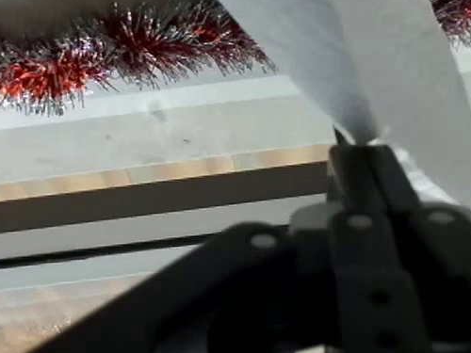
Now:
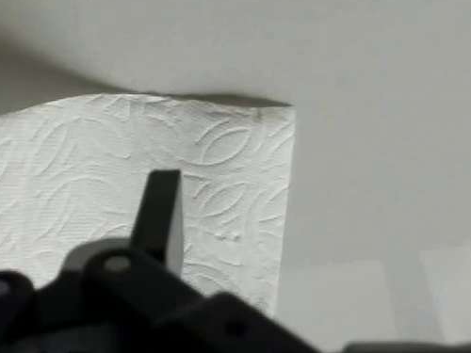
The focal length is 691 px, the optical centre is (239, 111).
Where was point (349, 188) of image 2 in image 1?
out of view
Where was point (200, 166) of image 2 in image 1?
out of view
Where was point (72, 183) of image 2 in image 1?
out of view
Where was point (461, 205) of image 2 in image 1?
out of view
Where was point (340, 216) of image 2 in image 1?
out of view
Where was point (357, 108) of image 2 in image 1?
out of view
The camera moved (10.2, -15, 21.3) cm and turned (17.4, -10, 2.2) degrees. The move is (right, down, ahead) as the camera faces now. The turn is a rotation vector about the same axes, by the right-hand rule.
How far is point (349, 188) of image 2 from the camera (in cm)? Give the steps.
In image 1: out of view, so can't triangulate
Estimated depth ≈ 30.0 cm
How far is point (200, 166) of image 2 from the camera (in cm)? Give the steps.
In image 1: out of view, so can't triangulate
Estimated depth ≈ 29.5 cm
